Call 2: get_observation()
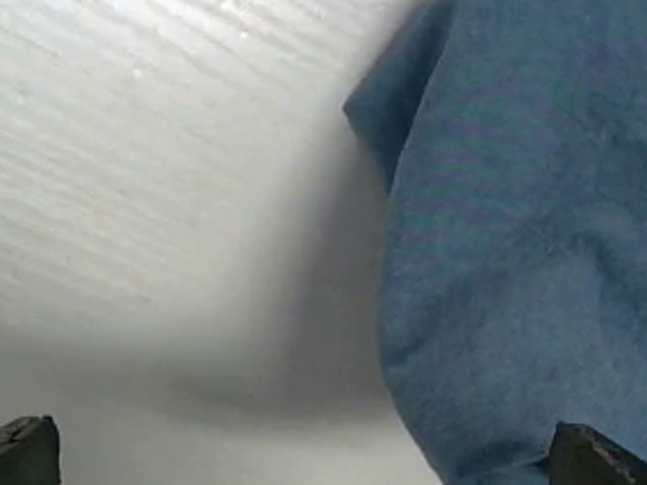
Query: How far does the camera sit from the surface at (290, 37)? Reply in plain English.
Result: 233 mm.
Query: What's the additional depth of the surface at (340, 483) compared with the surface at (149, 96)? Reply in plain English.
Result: The gap is 50 mm.
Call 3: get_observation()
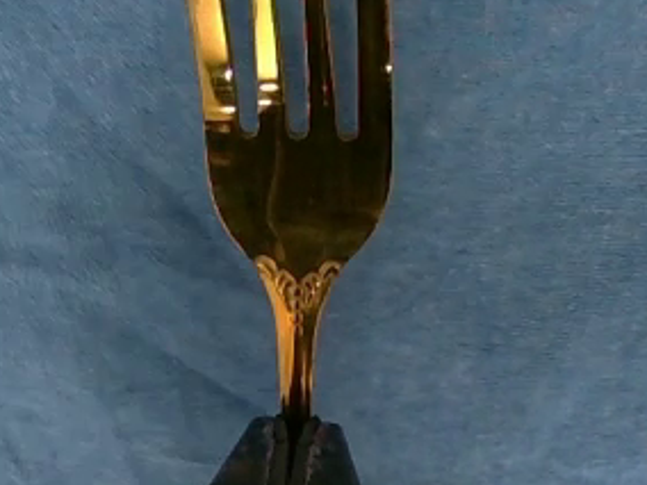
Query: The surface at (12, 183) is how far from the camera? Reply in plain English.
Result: The depth is 150 mm.
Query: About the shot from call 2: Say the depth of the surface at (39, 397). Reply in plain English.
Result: Depth: 226 mm.
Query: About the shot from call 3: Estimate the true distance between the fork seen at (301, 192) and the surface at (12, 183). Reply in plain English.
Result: That's roughly 52 mm.
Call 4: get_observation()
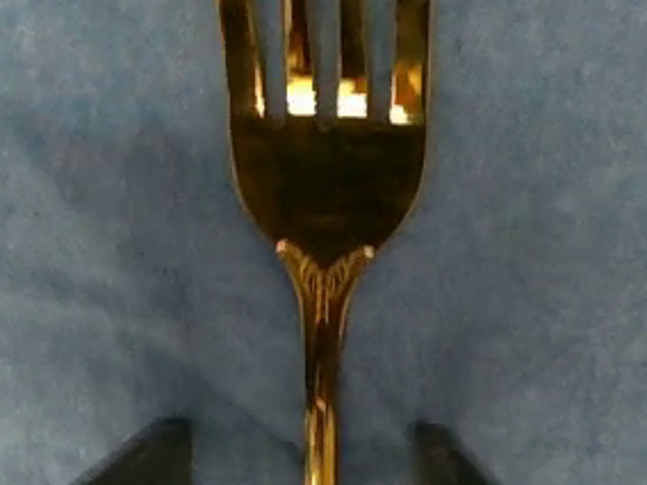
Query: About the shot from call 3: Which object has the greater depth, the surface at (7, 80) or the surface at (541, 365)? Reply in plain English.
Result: The surface at (541, 365), it's more distant.
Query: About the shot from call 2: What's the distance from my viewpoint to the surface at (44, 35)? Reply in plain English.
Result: It's about 209 mm away.
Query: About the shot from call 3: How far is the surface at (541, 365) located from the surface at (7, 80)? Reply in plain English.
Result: The distance is about 104 mm.
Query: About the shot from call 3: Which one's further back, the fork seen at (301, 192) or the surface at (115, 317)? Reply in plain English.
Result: The more distant is the surface at (115, 317).
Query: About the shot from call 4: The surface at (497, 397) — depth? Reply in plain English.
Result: About 142 mm from the camera.
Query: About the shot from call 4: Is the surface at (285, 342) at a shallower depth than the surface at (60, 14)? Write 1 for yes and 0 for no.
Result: 0
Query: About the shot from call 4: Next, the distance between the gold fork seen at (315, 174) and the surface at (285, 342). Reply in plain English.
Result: They're about 30 mm apart.
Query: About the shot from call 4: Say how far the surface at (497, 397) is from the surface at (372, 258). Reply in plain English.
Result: Just about 32 mm.
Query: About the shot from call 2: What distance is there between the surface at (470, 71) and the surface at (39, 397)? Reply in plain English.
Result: They're about 135 mm apart.
